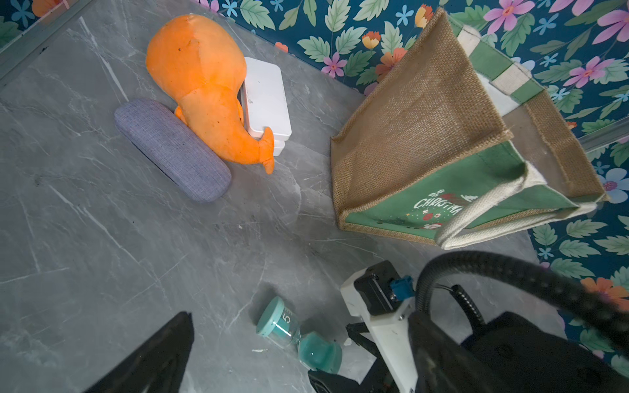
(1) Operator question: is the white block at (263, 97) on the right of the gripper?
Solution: no
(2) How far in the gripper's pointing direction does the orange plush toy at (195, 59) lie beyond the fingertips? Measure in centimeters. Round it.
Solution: For the fingertips to be even with the orange plush toy at (195, 59), the arm must advance 25 centimeters.
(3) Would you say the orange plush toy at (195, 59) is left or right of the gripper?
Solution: With the gripper as reference, the orange plush toy at (195, 59) sits to the left.
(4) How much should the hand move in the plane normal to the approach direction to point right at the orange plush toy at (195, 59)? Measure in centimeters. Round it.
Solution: To line the gripper up with the orange plush toy at (195, 59) in its own frame, it should move 13 centimeters to the left and 11 centimeters up.
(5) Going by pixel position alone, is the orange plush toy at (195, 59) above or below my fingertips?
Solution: In the shot, the orange plush toy at (195, 59) is above the fingertips.
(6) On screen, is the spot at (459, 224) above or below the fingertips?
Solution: In the picture, the spot at (459, 224) is above the fingertips.
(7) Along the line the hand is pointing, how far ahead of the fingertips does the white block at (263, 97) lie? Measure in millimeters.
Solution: Measured along the approach axis, the fingertips are short of the white block at (263, 97) by 306 millimeters.
